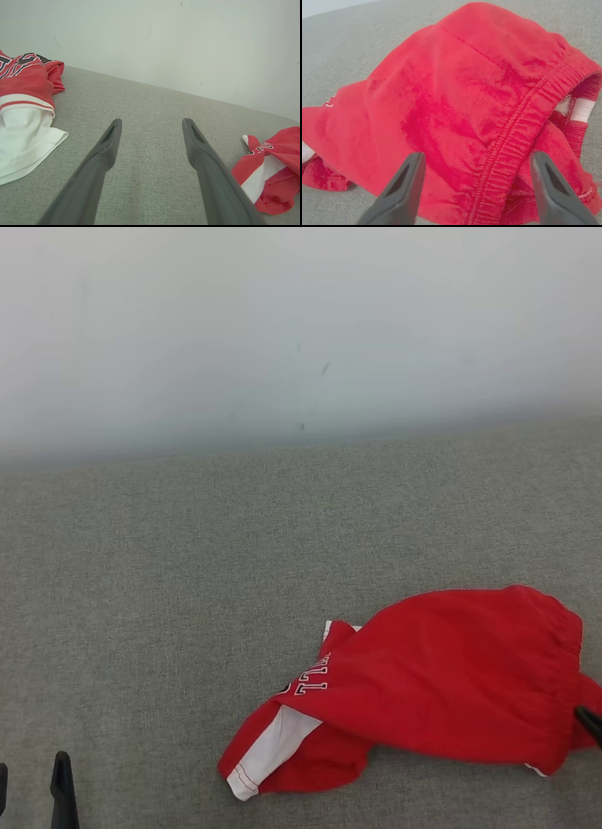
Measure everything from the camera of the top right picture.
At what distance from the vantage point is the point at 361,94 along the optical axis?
0.699 ft

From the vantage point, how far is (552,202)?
7.7 centimetres

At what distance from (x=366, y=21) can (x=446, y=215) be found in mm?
394

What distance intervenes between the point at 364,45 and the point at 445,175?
30.5cm

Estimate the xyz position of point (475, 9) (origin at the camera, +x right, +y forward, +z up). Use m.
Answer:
(0.015, 0.172, 0.062)

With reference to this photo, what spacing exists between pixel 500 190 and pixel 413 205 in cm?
6.2

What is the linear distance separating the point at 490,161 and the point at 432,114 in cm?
4.7

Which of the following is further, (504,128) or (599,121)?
(599,121)

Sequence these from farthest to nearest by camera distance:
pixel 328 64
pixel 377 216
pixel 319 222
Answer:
pixel 328 64
pixel 319 222
pixel 377 216

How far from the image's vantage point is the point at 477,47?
160mm

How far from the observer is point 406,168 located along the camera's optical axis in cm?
9.9

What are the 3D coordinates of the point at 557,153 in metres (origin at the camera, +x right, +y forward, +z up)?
(0.058, 0.139, -0.022)

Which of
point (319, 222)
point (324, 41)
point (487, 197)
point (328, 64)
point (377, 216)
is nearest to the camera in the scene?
point (377, 216)

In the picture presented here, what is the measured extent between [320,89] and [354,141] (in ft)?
0.69

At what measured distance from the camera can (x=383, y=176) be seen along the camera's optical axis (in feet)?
0.58

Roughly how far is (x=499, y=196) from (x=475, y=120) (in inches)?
1.73

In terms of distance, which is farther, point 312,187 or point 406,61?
point 312,187

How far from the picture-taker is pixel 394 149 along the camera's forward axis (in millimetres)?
168

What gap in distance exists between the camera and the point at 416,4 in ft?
1.43

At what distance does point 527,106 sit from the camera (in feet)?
0.47

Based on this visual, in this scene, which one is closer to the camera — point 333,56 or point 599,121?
point 599,121

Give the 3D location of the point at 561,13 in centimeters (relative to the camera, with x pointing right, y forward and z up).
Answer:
(11.3, 27.8, 10.2)

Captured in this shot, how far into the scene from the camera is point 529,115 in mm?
141
